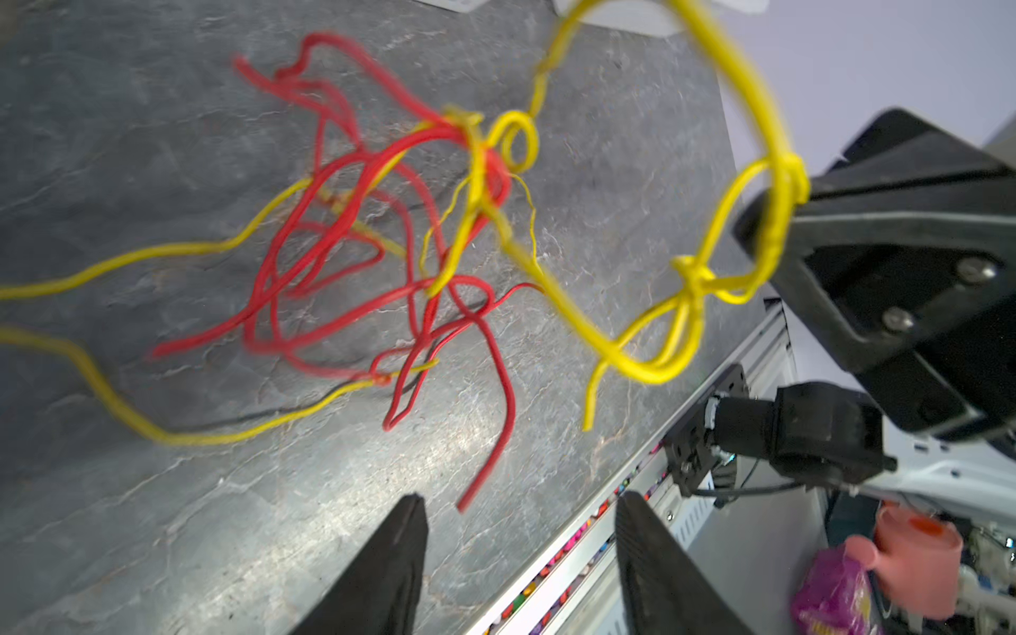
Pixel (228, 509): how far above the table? 0.0 centimeters
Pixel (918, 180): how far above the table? 21.0 centimeters
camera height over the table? 22.0 centimeters
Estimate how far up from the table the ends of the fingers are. 14.0 centimeters
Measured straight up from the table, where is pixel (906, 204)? 20.8 centimeters
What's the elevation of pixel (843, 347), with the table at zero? 18.7 centimeters
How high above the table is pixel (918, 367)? 20.3 centimeters
